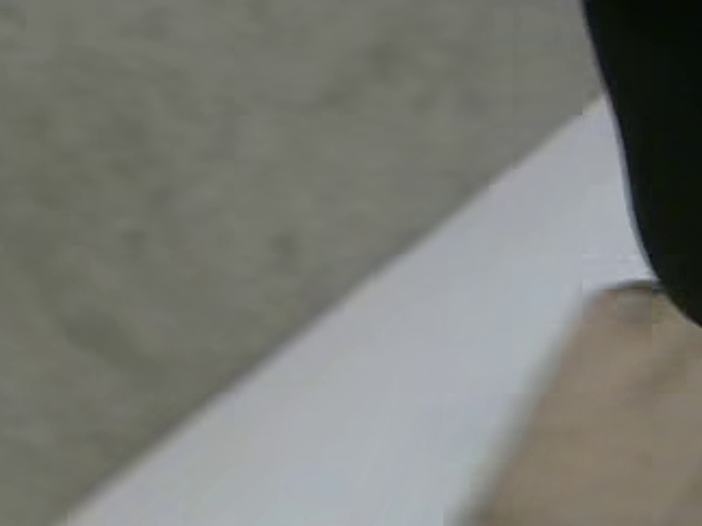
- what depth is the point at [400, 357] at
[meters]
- Approximately 0.629 m.
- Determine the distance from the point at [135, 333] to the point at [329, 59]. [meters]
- Close to 0.278 m.
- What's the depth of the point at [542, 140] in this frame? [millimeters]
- Its depth is about 812 mm.
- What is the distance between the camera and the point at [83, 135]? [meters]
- The camera is 0.615 m from the point at [83, 135].
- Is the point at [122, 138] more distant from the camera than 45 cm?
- Yes.
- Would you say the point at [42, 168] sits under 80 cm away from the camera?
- Yes.
